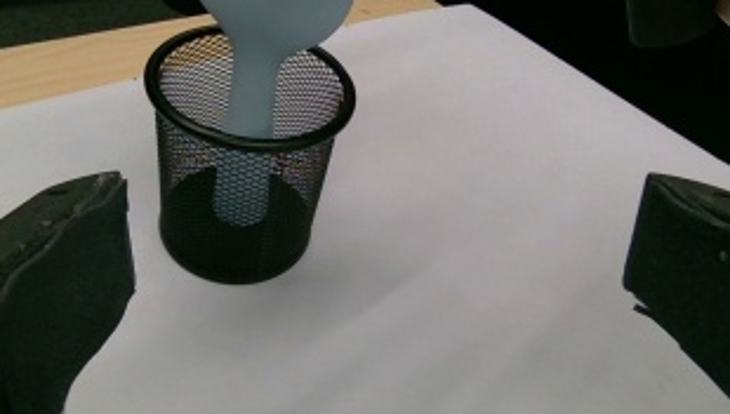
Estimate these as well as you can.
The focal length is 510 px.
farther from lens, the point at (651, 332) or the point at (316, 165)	point at (651, 332)
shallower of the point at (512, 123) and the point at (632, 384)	point at (632, 384)
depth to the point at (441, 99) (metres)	0.43
